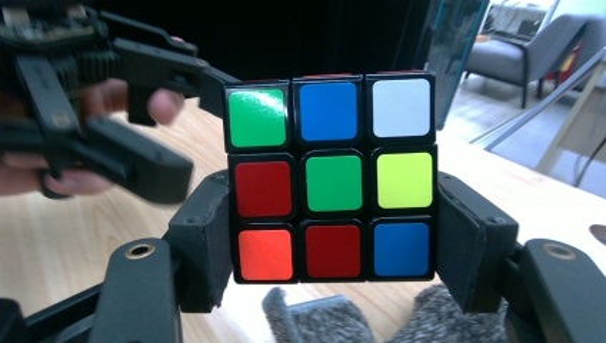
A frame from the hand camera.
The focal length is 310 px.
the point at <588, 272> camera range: 55 millimetres
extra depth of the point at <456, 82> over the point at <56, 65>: 1675 millimetres
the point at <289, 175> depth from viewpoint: 78 millimetres
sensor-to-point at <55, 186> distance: 180 millimetres
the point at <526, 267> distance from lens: 59 millimetres
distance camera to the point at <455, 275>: 73 millimetres
